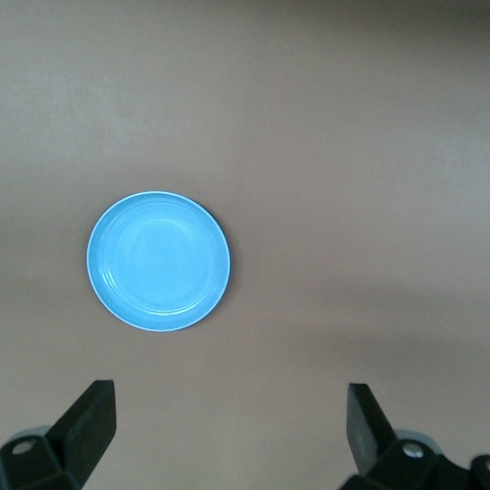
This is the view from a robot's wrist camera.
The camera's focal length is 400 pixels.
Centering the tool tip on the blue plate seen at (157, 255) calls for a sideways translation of 5.2 inches left.
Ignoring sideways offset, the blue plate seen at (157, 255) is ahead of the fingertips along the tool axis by 15.9 inches.
